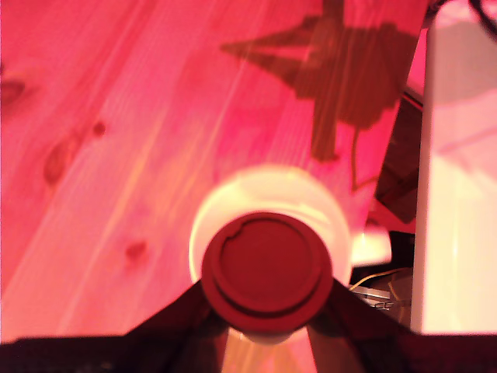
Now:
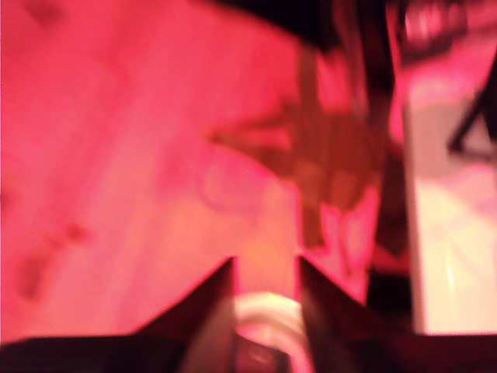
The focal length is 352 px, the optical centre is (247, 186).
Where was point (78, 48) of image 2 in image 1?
out of view
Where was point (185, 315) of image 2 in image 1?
on the gripper
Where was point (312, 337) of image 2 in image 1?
on the gripper
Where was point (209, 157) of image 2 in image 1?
[229, 70]
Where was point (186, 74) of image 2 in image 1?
out of view
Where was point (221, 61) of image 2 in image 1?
out of view
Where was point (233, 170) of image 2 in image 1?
[252, 84]
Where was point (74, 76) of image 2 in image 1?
out of view
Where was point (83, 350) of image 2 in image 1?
on the gripper
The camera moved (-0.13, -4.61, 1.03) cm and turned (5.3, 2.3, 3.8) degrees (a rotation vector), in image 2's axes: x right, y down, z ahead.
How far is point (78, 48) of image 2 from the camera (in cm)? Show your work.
In image 1: out of view, so can't triangulate
Depth by eye: about 35.2 cm
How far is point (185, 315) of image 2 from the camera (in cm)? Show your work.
In image 1: it moves with the camera, so can't triangulate
Depth by eye: about 8.9 cm
